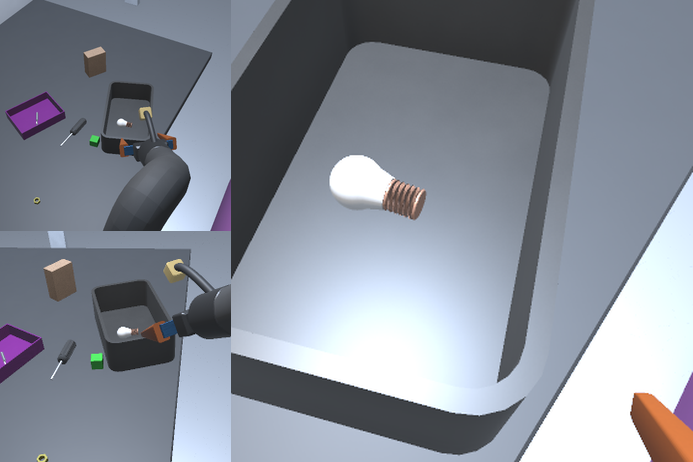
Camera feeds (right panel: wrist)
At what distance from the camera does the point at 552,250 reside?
171 millimetres

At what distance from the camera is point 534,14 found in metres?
0.295

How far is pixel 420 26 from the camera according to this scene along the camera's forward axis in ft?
1.039

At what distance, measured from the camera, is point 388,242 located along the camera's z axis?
25.2cm

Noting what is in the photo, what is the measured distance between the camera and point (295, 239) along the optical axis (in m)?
0.248

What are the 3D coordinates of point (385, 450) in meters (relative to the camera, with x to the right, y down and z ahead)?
(-0.032, 0.090, 0.203)

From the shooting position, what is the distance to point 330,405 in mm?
177

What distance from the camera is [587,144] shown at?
301mm

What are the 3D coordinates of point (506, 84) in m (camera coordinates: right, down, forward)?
(0.027, -0.093, 0.319)

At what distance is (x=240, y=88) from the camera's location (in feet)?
0.675

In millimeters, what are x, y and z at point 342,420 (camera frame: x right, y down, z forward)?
(-48, 76, 197)

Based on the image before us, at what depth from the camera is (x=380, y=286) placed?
9.40 inches
